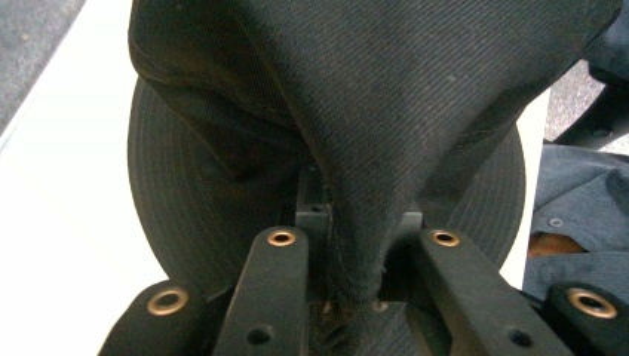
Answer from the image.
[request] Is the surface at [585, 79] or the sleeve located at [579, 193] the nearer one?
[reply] The sleeve located at [579, 193]
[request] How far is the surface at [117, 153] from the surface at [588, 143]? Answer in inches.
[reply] 27.4 inches
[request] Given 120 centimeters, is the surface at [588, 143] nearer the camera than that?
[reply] Yep
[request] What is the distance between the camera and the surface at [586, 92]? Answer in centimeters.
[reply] 108.7 centimeters
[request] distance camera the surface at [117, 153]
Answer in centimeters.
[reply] 37.6 centimeters
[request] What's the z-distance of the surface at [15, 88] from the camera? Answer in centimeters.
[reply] 115.6 centimeters
